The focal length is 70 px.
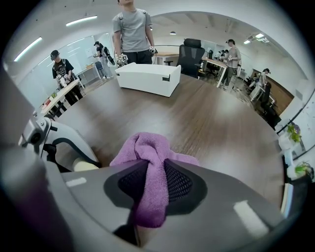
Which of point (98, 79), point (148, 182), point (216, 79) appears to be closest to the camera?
point (148, 182)

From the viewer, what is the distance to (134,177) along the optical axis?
0.229 ft

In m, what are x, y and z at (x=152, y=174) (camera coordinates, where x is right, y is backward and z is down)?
(-0.007, -0.093, 0.073)

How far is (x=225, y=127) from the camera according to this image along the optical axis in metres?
0.17

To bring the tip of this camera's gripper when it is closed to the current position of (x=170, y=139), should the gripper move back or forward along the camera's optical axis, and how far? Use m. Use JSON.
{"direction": "forward", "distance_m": 0.051}

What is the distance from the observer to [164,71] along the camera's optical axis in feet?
0.72

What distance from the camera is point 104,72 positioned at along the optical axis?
9.922ft

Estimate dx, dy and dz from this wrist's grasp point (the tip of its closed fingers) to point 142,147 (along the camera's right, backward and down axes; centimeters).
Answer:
(-1.5, -0.1, -1.6)

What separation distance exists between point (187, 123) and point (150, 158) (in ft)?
0.43

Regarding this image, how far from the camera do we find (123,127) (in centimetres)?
17.8

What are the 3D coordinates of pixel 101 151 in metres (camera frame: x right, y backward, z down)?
(-0.125, -0.140, 0.065)

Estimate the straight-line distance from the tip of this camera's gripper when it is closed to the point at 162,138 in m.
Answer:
0.03

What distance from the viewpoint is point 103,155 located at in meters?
0.14

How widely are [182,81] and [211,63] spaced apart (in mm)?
3877

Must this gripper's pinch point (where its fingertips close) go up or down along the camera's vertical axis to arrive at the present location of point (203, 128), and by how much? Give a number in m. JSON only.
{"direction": "up", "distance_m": 0.038}

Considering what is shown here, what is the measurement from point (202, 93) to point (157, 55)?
1867 millimetres

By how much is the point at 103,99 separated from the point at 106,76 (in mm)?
4199

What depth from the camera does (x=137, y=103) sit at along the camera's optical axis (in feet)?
0.77

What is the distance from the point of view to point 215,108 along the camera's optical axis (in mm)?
216

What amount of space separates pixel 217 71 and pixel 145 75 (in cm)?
428.7

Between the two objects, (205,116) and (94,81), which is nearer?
(205,116)

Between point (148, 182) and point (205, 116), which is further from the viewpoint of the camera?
point (205, 116)

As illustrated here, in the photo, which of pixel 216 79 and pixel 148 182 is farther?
pixel 216 79

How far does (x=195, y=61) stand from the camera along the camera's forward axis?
107.0 cm

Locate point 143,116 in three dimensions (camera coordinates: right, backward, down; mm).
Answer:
(-38, -200, -19)

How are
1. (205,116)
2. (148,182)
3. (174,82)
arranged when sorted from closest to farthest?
(148,182), (205,116), (174,82)

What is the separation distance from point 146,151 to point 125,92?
27.4 centimetres
